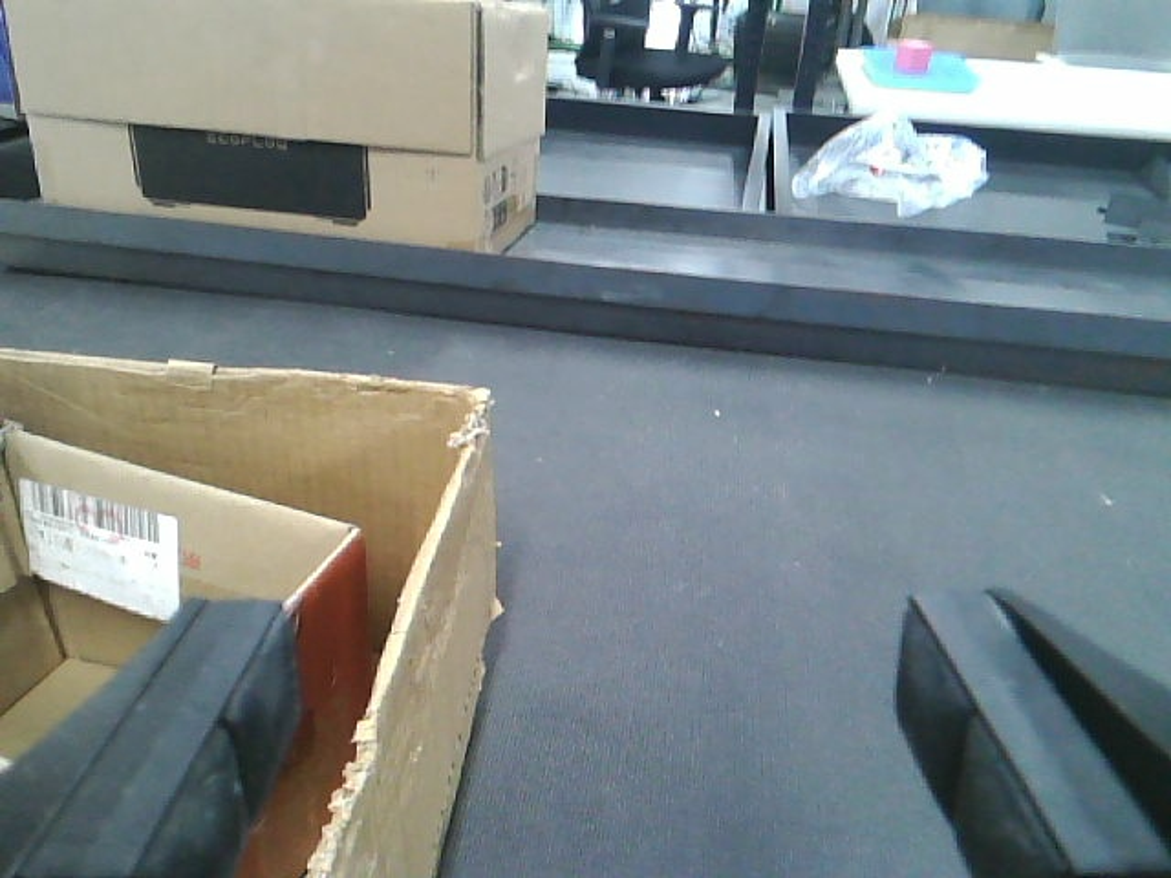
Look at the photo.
To set a cup down as far from the printed carton at x=277, y=75 as possible, which side of the image should it go on, left or right?
right

Relative to the open carton at x=240, y=430, is the camera's pointing error a leftward one?
no

